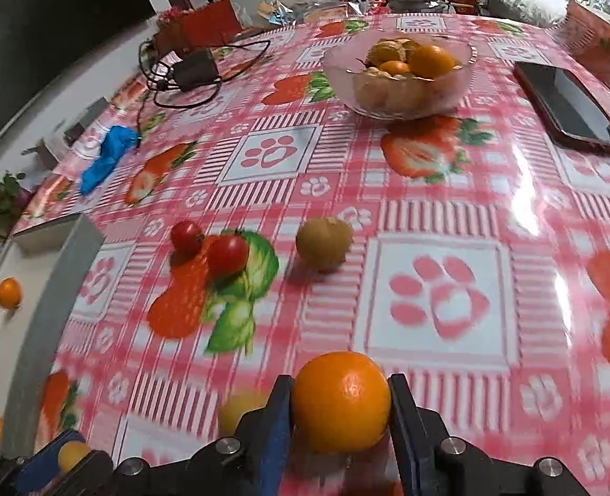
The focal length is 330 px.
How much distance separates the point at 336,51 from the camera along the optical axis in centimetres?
25.3

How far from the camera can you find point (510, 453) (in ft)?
0.293

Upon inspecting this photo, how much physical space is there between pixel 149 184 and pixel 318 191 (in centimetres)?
18.0

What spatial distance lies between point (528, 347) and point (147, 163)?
1.201 feet

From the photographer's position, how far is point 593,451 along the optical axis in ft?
0.243

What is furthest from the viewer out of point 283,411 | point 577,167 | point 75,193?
point 75,193

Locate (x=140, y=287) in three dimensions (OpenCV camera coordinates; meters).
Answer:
(-0.113, 0.023, 0.203)

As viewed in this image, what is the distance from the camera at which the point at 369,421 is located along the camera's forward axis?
8.5cm

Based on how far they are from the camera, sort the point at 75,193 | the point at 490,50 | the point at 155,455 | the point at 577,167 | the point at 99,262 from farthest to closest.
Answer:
the point at 75,193 > the point at 490,50 > the point at 99,262 > the point at 577,167 > the point at 155,455

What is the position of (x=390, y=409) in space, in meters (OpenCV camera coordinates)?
(0.026, 0.050, 0.091)

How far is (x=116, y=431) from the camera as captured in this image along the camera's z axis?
0.469 feet

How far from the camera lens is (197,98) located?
0.403 meters

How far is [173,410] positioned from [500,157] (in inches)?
9.77

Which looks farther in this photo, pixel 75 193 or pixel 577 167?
pixel 75 193

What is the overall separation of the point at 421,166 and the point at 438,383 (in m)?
0.136

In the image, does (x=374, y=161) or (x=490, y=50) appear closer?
(x=374, y=161)

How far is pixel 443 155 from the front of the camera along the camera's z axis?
19.9 cm

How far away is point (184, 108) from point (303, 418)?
0.421m

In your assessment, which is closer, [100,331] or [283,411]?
[283,411]

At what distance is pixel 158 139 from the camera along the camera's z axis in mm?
352

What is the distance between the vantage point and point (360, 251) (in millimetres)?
168

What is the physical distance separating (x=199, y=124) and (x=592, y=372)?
1.278 ft

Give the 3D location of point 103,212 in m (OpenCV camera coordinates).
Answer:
(-0.210, -0.044, 0.294)
